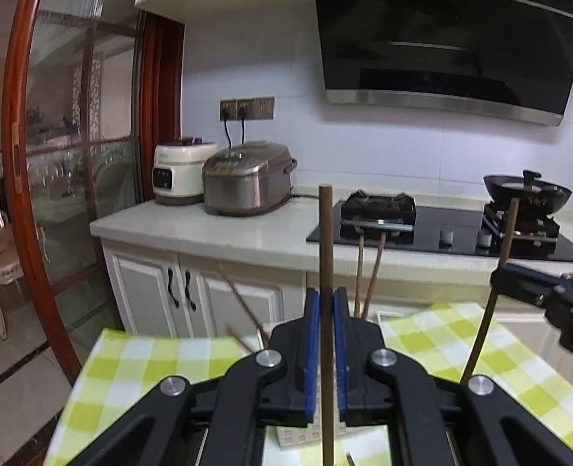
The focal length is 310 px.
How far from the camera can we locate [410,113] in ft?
3.404

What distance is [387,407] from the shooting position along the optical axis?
0.064 m

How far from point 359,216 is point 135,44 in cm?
127.7

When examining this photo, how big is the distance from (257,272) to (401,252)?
1.157 ft

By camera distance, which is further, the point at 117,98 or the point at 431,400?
the point at 117,98

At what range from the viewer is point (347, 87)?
98.3 centimetres

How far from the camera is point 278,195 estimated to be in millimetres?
1044

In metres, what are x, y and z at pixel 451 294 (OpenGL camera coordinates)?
(0.363, -0.142, -0.616)

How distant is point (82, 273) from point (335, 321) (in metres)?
1.320

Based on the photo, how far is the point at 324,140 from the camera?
1.183 metres

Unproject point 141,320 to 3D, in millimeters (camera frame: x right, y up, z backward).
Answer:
(-542, -322, -1034)

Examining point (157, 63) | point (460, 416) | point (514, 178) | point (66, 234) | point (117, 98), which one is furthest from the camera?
point (157, 63)

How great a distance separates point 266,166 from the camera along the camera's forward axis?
3.120ft

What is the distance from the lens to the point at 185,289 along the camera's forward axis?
87.8cm

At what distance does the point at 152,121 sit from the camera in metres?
1.318

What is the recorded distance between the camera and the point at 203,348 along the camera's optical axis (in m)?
0.518

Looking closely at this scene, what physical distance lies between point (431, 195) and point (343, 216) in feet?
1.516

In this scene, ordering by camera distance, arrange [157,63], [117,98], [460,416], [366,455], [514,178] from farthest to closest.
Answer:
[157,63] > [117,98] > [514,178] > [366,455] > [460,416]

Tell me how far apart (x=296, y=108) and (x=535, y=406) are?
121.5 centimetres

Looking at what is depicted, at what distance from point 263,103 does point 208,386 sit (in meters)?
1.281

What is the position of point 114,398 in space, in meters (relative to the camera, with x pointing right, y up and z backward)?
(-0.277, -0.255, -0.382)

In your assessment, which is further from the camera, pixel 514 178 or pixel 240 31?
pixel 240 31

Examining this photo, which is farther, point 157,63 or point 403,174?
point 157,63
